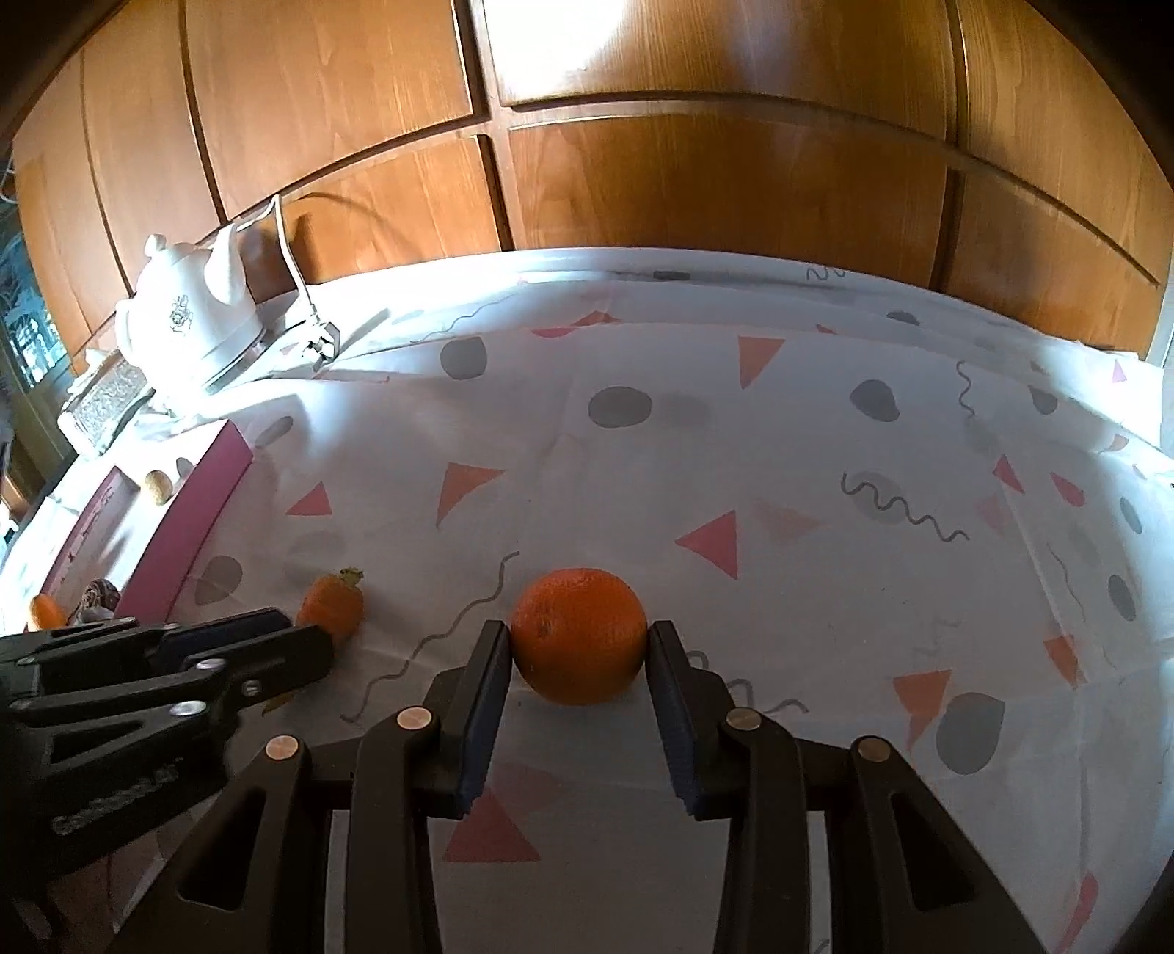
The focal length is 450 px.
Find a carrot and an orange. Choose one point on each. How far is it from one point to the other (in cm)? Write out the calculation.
Carrot: pixel (334, 602), depth ≈ 14.0 cm
Orange: pixel (580, 635), depth ≈ 10.7 cm
Gap in the image plane ≈ 8.5 cm
Depth gap = 14.0 - 10.7 = 3.3 cm
Straight-line distance = sqrt(gap in the image plane^2 + depth gap^2) = sqrt(8.5^2 + 3.3^2) = 9.1 cm
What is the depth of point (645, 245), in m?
0.322
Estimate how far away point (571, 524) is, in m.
0.171
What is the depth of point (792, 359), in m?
0.204
